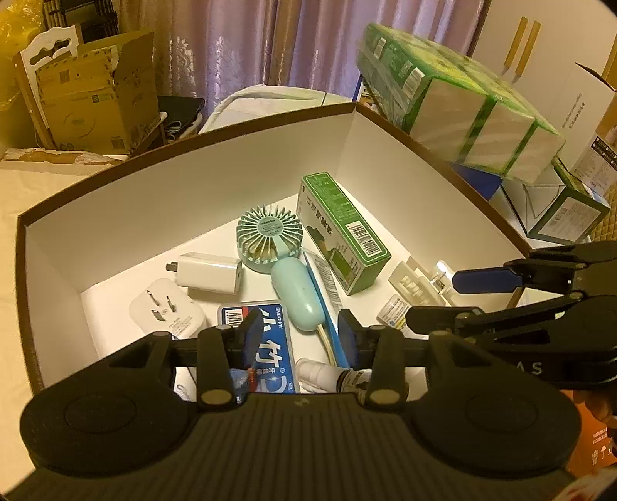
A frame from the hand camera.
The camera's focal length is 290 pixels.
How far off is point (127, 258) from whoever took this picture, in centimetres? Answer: Roughly 24.1 centimeters.
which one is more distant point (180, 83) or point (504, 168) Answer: It would be point (180, 83).
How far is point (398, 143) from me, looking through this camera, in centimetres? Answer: 26.8 centimeters, roughly.
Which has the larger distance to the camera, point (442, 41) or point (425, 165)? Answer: That's point (442, 41).
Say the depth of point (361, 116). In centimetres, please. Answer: That's 28.8 centimeters.
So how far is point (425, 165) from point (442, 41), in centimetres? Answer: My estimate is 124.7 centimeters.
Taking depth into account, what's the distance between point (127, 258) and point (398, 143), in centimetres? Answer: My estimate is 29.1 centimeters.
